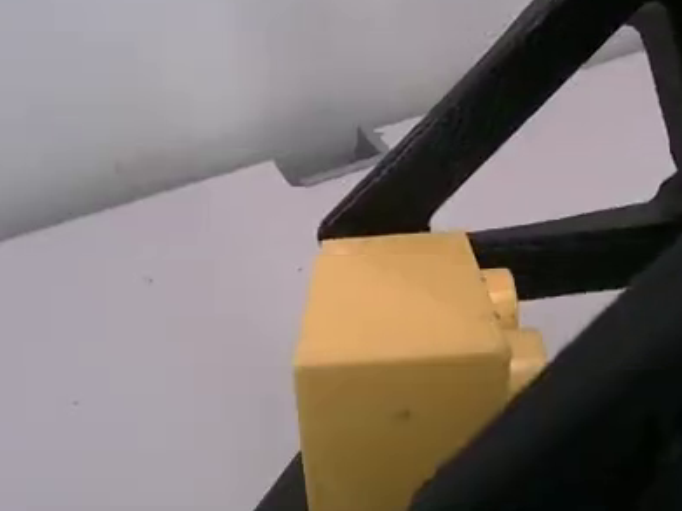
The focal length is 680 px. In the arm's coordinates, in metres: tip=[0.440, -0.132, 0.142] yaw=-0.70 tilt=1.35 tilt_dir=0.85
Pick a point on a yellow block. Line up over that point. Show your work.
Yellow block: at (402, 428)
Spot straight below the gripper: (435, 452)
Error right in the picture ≈ -0.005 m
Error up in the picture ≈ -0.014 m (measured parallel to the ground, though from here the point appears above the landing spot)
Picture right, in the arm's axes = (cos(yaw), sin(yaw)) = (cos(-0.70), sin(-0.70)) = (0.765, -0.644)
Picture up, in the arm's axes = (-sin(yaw), cos(yaw)) = (0.644, 0.765)
Move = error right × picture right + error up × picture up = -0.005 × (0.765, -0.644) + (-0.014) × (0.644, 0.765) = (-0.013, -0.007) m
New position = tip + move = (0.440, -0.132) + (-0.013, -0.007) = (0.427, -0.139) m
Length of the move = √((-0.013)² + (-0.007)²) = 0.015 m
Lined up already (within 0.02 m)? 0.015 < 0.02, so yes
